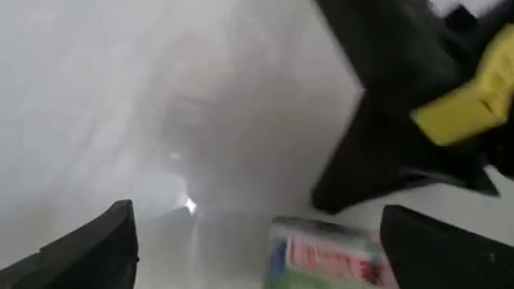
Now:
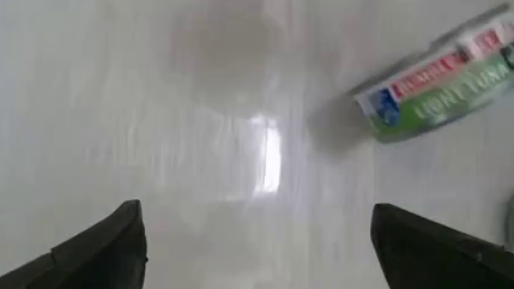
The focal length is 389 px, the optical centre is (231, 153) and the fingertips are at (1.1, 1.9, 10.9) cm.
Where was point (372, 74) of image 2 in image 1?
[302, 216]
